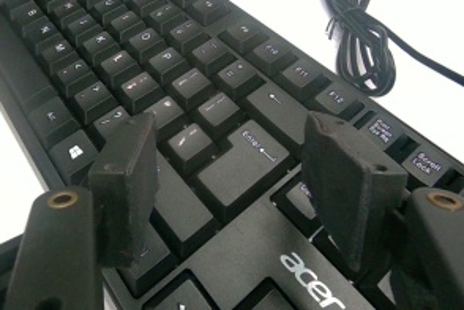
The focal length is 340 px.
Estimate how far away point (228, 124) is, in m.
0.14
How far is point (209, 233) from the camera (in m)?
0.12
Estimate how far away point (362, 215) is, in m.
0.07
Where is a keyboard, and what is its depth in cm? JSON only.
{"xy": [108, 40], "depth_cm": 17.4}
